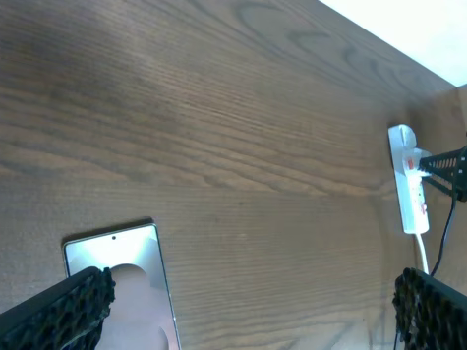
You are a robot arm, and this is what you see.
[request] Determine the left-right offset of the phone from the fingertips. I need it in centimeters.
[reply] 11.4 cm left
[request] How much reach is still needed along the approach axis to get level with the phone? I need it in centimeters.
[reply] 14.6 cm
